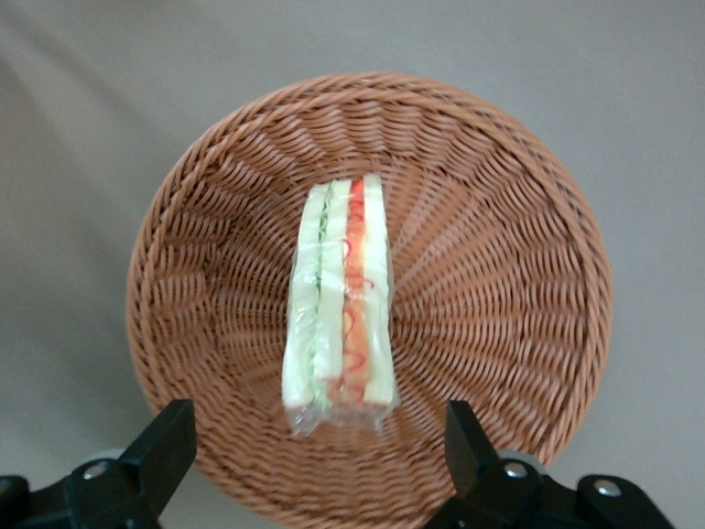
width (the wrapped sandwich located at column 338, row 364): 5.0 cm
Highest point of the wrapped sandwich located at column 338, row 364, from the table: 13.3 cm
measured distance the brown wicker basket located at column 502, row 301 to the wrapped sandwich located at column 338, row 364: 15.1 cm
